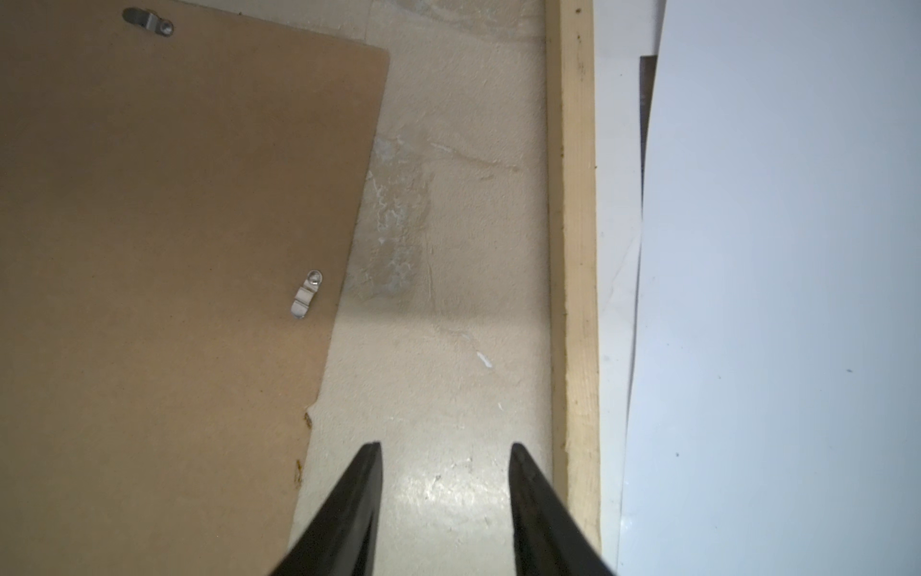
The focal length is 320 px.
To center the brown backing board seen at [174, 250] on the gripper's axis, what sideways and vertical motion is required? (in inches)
left: 5.3 inches, up: 1.0 inches

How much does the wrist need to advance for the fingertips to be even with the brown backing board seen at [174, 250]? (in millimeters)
about 93 millimeters

